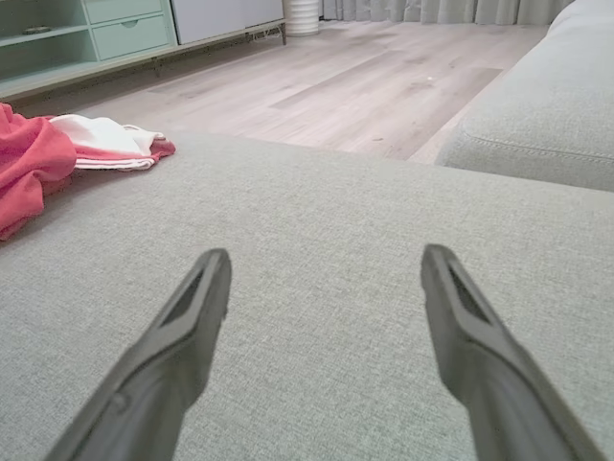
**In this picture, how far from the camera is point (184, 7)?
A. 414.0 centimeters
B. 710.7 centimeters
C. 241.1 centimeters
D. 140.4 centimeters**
C

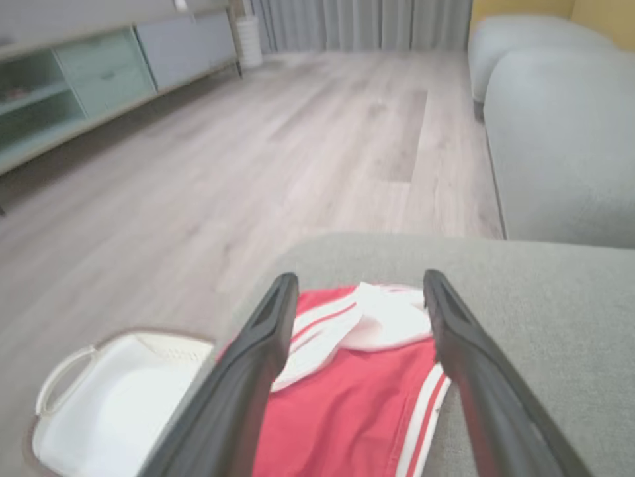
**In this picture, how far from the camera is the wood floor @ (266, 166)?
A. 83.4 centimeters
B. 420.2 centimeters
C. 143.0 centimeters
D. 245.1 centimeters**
C

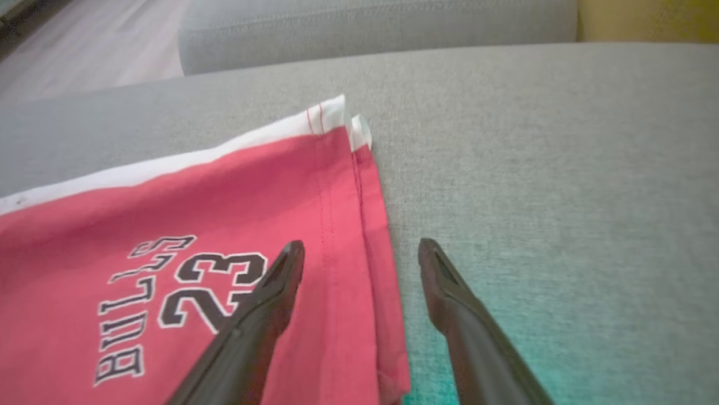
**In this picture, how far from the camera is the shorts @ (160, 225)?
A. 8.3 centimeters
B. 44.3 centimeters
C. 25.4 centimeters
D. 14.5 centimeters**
D

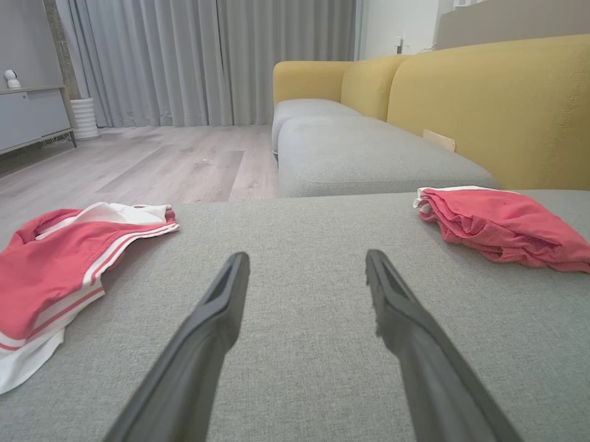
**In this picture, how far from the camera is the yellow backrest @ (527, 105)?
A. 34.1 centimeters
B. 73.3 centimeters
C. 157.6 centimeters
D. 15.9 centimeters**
B

